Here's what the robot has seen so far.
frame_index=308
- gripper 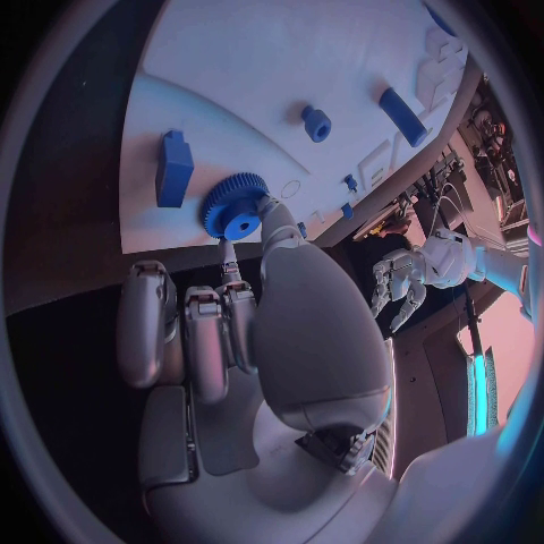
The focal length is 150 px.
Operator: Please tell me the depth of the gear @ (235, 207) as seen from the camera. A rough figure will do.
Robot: approximately 11 cm
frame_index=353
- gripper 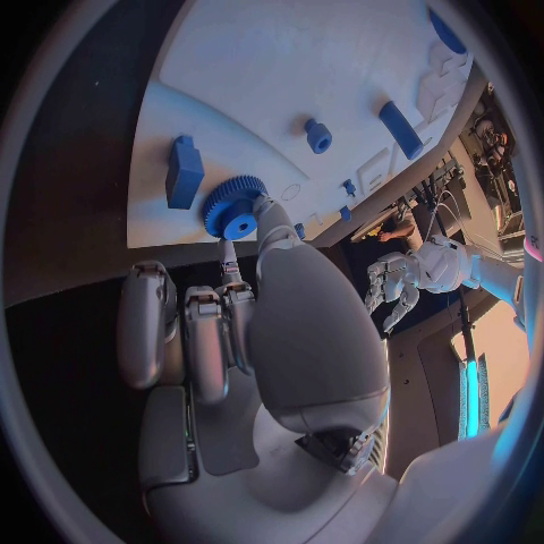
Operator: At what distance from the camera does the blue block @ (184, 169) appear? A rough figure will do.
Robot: approximately 6 cm
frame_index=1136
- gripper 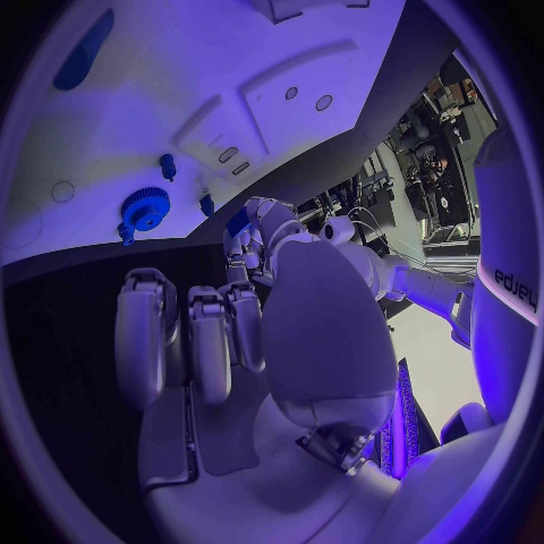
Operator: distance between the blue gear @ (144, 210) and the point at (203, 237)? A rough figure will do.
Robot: approximately 27 cm
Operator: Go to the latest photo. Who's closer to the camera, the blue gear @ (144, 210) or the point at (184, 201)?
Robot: the blue gear @ (144, 210)
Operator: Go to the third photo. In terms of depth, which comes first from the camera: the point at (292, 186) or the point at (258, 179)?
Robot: the point at (258, 179)
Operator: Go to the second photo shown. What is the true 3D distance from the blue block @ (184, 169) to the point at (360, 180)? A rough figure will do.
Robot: approximately 24 cm
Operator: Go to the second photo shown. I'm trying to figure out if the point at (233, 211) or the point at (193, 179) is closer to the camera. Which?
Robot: the point at (193, 179)
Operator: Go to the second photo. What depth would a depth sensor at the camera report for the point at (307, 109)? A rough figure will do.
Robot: approximately 7 cm
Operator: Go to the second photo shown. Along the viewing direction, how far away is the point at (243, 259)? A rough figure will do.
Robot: approximately 30 cm
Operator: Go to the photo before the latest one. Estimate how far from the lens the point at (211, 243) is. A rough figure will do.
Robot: approximately 18 cm
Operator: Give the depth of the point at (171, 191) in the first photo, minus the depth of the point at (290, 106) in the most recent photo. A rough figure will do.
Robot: -6 cm
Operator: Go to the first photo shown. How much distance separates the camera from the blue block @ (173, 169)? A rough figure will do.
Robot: approximately 5 cm
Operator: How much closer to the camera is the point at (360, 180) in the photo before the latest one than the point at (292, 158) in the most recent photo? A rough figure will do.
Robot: 4 cm
